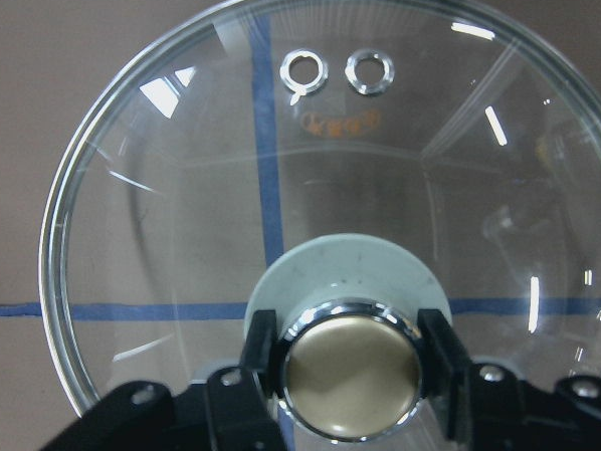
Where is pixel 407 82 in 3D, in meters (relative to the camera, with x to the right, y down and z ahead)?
(0.045, -0.059, 0.194)

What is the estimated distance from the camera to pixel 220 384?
109 millimetres

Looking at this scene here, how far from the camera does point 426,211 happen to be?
9.25 inches

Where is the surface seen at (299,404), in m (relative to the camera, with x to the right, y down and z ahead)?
(0.000, 0.049, 0.129)

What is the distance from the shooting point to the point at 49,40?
22.4 centimetres

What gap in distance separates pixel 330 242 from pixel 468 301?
133 millimetres

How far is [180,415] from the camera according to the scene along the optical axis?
10.4 cm

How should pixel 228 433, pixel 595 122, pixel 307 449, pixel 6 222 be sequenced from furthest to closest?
1. pixel 307 449
2. pixel 6 222
3. pixel 595 122
4. pixel 228 433

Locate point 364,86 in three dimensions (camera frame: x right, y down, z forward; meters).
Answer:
(0.027, -0.059, 0.198)

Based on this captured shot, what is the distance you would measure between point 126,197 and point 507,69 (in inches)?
7.44

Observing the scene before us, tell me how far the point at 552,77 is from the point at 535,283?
3.93 inches

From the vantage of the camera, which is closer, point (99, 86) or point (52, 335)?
point (52, 335)

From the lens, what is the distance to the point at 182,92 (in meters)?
0.20

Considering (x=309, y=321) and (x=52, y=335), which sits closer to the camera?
(x=309, y=321)

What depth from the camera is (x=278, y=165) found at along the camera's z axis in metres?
0.23

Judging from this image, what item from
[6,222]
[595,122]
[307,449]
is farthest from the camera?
[307,449]

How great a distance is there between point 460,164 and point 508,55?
0.05 m

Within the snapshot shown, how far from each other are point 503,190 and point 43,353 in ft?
0.86

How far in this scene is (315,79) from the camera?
19.8cm

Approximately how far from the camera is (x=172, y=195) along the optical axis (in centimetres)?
24.3

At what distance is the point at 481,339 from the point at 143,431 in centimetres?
20.5

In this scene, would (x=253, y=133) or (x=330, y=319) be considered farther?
(x=253, y=133)

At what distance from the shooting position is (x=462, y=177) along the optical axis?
210 millimetres
